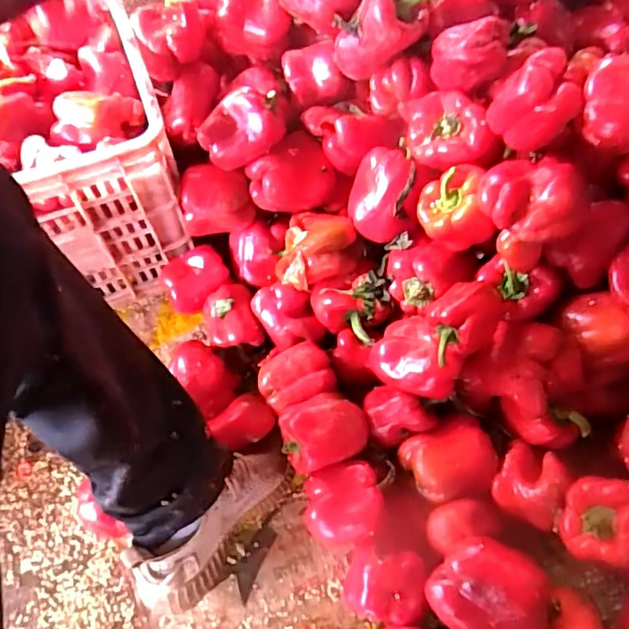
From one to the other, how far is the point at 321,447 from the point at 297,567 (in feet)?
0.499

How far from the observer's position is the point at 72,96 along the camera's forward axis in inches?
29.01

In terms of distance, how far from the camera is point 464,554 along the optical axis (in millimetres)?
558

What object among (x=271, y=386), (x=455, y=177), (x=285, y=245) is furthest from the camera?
(x=285, y=245)

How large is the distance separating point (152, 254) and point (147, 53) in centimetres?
26.7

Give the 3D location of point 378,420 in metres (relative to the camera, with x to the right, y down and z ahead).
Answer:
(0.077, 0.126, 0.673)

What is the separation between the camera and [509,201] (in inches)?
22.77

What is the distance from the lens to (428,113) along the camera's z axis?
2.202 ft

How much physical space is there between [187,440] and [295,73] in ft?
1.666

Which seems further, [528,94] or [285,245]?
[285,245]

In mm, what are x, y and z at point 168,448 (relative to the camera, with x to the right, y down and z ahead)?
(-156, 143, 601)

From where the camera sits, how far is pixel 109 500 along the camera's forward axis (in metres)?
0.558

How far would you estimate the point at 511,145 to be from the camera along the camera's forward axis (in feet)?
1.970

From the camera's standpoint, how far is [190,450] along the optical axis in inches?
23.99

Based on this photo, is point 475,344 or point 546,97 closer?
point 546,97

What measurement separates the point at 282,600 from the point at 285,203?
0.496 metres

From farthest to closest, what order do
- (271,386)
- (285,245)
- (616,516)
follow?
(285,245) > (271,386) > (616,516)

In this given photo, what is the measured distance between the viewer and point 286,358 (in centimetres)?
72.4

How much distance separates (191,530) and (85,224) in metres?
0.398

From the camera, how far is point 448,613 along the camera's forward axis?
1.809ft

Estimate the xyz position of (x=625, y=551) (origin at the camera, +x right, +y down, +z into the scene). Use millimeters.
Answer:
(296, 226, 536)

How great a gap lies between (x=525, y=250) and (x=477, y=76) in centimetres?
20.7
